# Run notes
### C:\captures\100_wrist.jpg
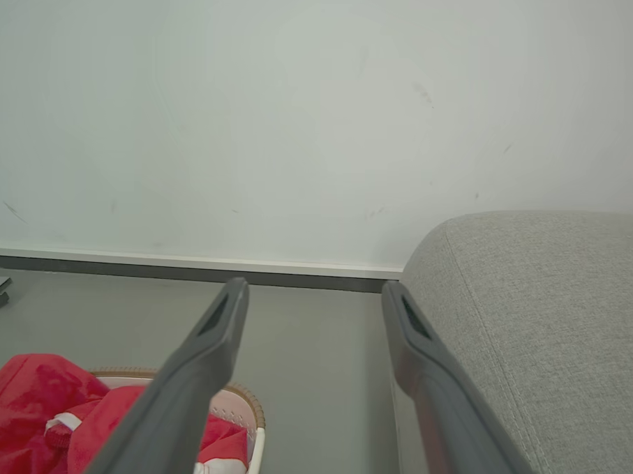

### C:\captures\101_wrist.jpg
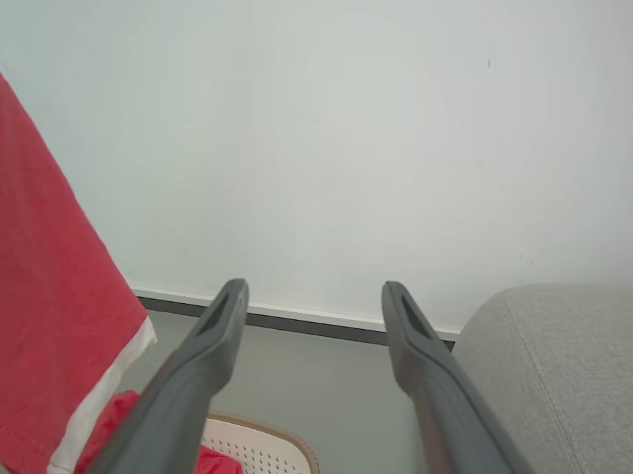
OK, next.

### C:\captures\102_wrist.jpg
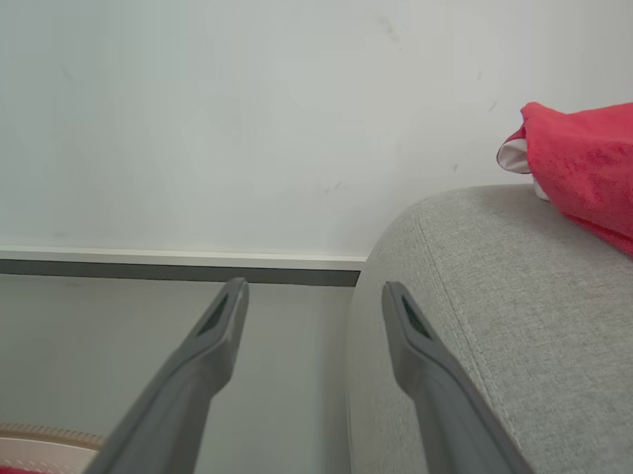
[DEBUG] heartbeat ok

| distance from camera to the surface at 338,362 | 537 millimeters |
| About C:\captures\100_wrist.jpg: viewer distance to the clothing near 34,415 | 383 millimeters |
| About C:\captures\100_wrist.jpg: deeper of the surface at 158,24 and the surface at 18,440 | the surface at 158,24 |
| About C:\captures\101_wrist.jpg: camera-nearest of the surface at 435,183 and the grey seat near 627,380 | the grey seat near 627,380 |
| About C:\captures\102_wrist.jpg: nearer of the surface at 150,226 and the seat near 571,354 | the seat near 571,354 |
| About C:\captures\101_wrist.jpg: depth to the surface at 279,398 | 670 millimeters |
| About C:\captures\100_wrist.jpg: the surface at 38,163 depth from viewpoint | 730 millimeters |
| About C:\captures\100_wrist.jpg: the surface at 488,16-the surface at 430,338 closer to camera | the surface at 430,338 |
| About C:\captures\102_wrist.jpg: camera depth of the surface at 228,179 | 561 millimeters |
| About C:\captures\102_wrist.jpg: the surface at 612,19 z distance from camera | 421 millimeters |
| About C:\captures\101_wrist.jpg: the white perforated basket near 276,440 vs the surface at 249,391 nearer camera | the white perforated basket near 276,440 |
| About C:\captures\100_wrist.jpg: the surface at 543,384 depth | 218 millimeters |
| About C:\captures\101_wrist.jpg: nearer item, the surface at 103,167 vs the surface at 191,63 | the surface at 191,63 |
